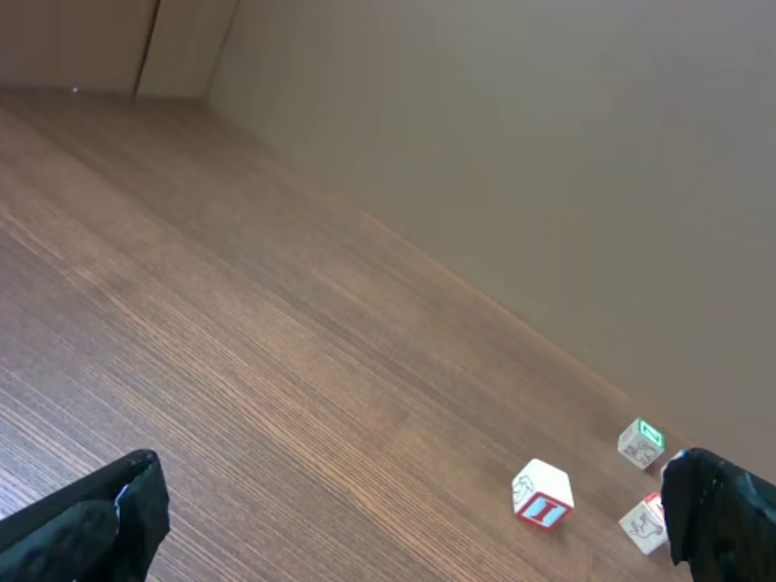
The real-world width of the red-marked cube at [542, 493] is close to 4 centimetres.
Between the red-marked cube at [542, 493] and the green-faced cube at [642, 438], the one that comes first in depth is the red-marked cube.
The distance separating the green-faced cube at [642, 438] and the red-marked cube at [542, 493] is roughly 19 centimetres.
